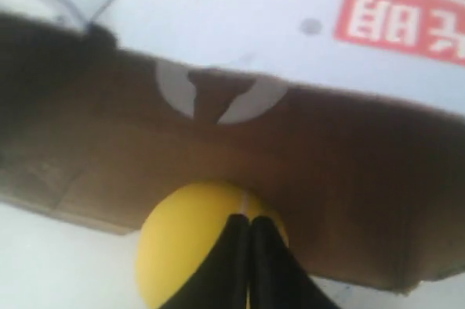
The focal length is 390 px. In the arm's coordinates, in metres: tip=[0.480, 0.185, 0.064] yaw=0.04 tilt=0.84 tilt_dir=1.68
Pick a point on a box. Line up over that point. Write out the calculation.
Box: at (285, 125)
Spot straight below the gripper: (255, 272)
Error right in the picture ≈ 0.015 m
Error up in the picture ≈ 0.070 m
Picture right, in the arm's axes = (cos(yaw), sin(yaw)) = (cos(0.04), sin(0.04)) = (0.999, 0.040)
Picture up, in the arm's axes = (-sin(yaw), cos(yaw)) = (-0.040, 0.999)
Move = error right × picture right + error up × picture up = 0.015 × (0.999, 0.040) + 0.070 × (-0.040, 0.999) = (0.012, 0.071) m
New position = tip + move = (0.480, 0.185) + (0.012, 0.071) = (0.492, 0.256) m
Distance to move = √(0.012² + 0.071²) = 0.072 m
Lined up before the move (within 0.02 m)? 0.072 ≥ 0.02, so no
